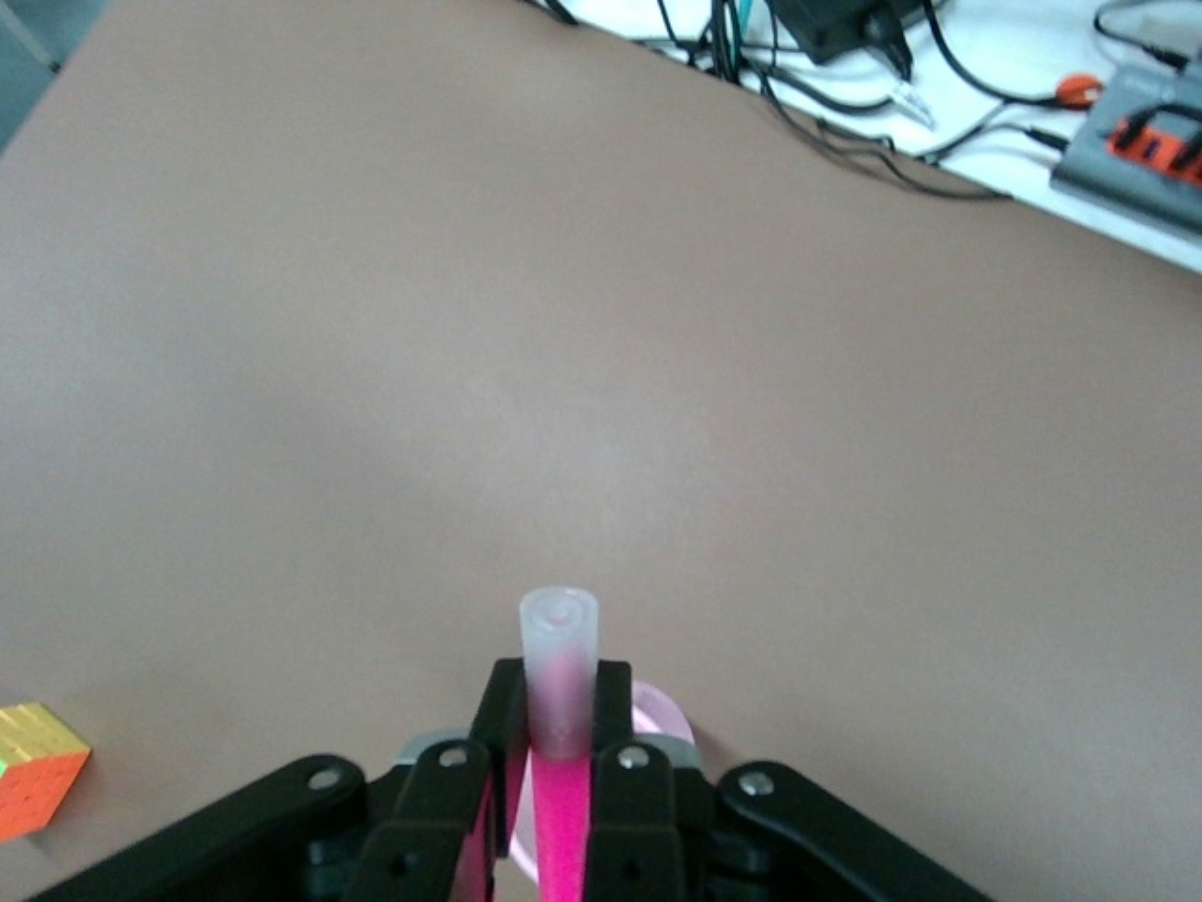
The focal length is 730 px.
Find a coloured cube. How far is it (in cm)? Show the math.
Position in the image: (38, 763)
Edge pixels: (46, 707), (46, 825)
Span in the image = 825 - 707 = 118 px
Actual span ≈ 7.7 cm
Depth = focal length * actual span / span in the image = 730 * 7.7 / 118 = 47.6 cm
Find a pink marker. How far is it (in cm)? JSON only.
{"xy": [560, 743], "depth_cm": 15.4}
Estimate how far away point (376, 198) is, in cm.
53.3
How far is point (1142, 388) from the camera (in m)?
0.403
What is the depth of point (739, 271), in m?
0.465
